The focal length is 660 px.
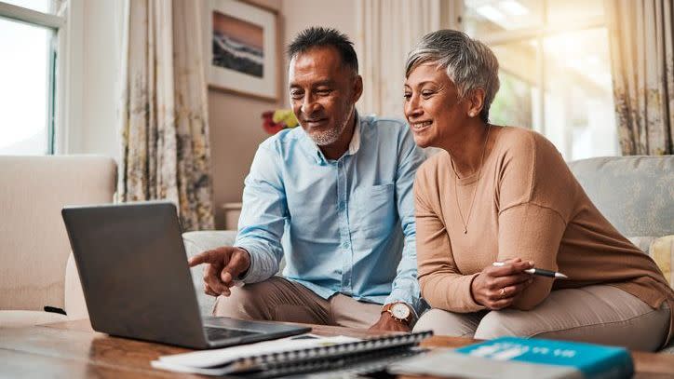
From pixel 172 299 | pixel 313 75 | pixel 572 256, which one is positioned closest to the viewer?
pixel 172 299

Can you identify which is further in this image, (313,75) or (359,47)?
(359,47)

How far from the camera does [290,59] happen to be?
1.91 meters

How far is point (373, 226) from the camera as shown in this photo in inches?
72.9

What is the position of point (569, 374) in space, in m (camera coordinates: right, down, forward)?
(0.22, 0.18, 0.63)

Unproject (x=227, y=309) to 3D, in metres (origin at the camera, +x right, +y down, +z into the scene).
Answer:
(-0.27, 0.30, 1.63)

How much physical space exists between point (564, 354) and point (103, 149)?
295cm

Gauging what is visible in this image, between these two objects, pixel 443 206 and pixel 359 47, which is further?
pixel 359 47

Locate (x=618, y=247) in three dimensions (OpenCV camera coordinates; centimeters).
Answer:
(62, 13, 145)

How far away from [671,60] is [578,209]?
2.05 meters

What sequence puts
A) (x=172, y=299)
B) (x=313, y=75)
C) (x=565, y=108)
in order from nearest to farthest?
(x=172, y=299), (x=313, y=75), (x=565, y=108)

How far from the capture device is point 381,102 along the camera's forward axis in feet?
12.8

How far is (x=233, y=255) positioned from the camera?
154 cm

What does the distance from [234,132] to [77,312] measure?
2206 mm

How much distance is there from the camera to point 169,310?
96cm

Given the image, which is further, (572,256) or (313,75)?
(313,75)

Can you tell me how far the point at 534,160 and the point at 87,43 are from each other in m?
2.65

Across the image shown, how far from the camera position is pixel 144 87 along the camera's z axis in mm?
3188

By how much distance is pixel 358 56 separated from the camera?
392 centimetres

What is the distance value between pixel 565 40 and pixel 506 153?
8.50 ft

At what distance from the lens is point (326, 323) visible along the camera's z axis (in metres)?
1.85

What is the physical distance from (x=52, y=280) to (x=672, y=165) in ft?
6.42

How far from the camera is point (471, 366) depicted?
680mm
